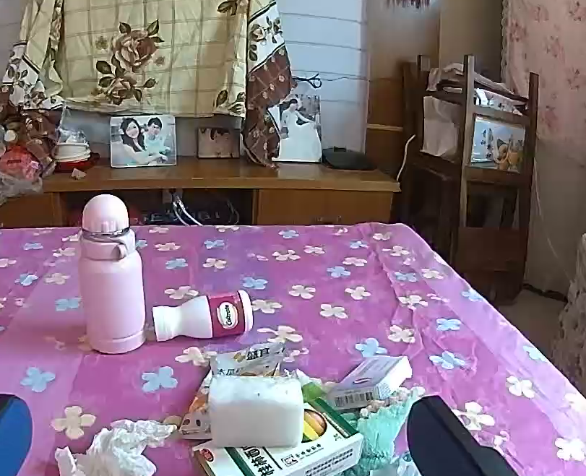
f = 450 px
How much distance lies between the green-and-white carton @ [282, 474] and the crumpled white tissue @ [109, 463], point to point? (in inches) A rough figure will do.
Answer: 5 inches
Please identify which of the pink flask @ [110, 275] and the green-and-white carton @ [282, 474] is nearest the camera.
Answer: the green-and-white carton
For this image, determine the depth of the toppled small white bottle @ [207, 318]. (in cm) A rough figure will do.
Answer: 48 centimeters
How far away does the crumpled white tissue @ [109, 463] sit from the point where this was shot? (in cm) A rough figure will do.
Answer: 27 centimeters
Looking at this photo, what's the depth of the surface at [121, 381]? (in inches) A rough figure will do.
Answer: 16 inches
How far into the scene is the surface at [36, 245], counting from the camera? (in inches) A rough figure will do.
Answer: 28 inches
